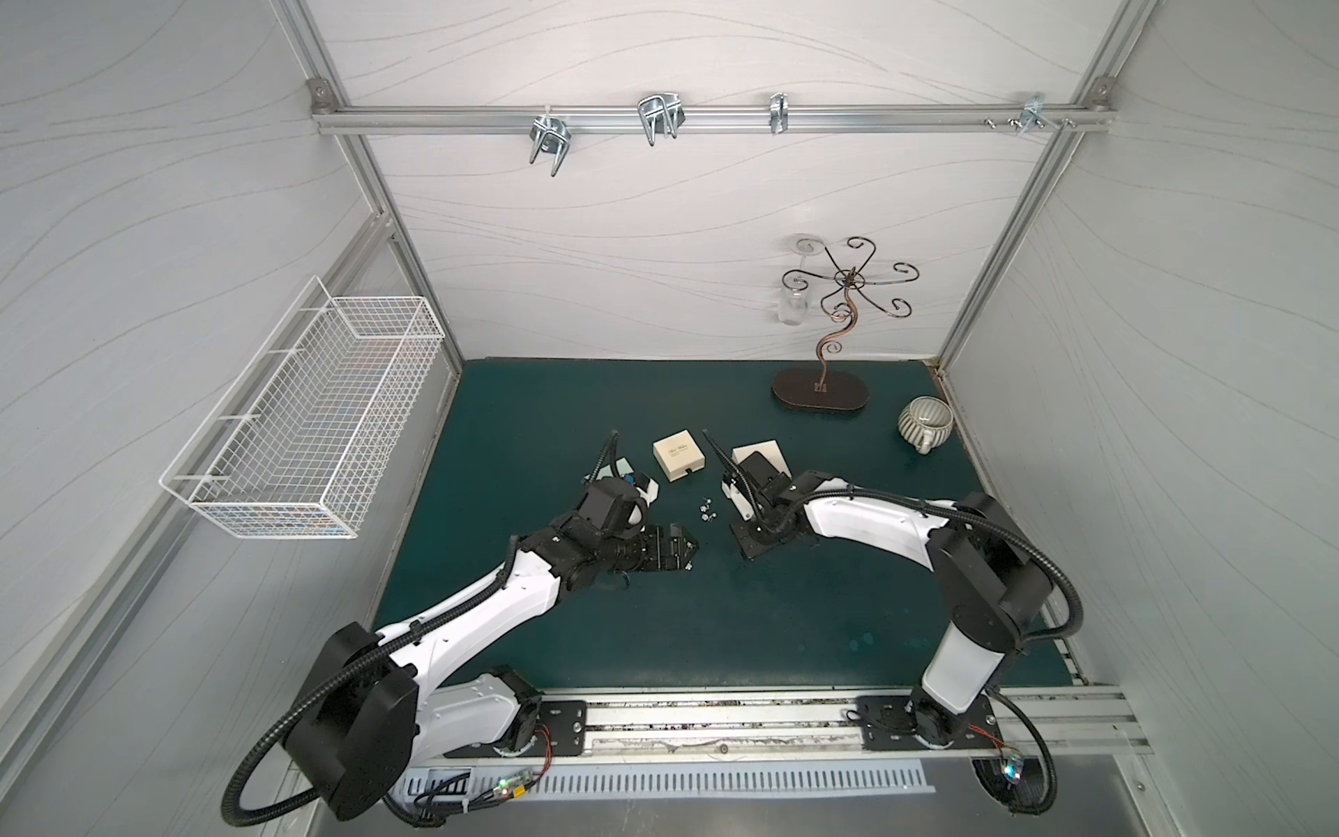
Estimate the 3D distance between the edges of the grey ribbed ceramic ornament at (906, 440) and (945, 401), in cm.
13.2
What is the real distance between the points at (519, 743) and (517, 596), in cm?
27.8
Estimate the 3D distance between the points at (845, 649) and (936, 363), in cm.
77.4
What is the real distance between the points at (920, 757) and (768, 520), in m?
0.409
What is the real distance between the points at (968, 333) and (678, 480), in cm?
75.6
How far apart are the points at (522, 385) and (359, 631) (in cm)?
80.8
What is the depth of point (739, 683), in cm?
79.8
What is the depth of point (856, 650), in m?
0.823
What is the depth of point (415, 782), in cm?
71.2
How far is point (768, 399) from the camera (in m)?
1.192
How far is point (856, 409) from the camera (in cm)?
113.1
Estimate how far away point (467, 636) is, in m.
0.470
